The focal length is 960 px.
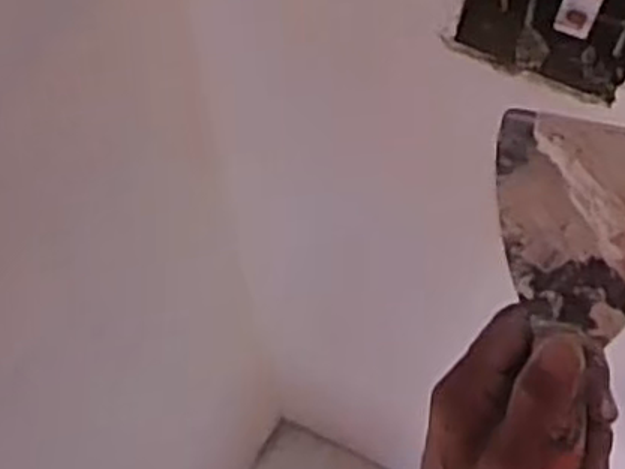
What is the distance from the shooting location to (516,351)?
0.427 meters

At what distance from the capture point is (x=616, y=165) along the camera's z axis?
399 millimetres

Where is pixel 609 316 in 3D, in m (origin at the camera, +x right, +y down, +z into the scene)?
(0.132, 0.036, 0.426)

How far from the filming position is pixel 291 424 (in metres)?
2.279

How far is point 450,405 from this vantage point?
1.385 feet

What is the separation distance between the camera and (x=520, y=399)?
0.409 m

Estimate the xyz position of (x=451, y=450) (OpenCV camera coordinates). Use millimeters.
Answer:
(60, 93, 417)

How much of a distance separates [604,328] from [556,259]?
0.038 meters

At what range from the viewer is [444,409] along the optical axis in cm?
42.3

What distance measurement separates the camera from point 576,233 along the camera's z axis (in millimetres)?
423

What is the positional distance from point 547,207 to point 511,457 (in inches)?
4.27

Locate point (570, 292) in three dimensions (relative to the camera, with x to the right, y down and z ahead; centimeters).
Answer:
(11.5, 2.6, 42.6)

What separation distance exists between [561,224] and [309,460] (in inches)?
77.28

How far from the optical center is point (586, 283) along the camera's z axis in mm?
426

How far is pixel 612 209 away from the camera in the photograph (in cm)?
39.4
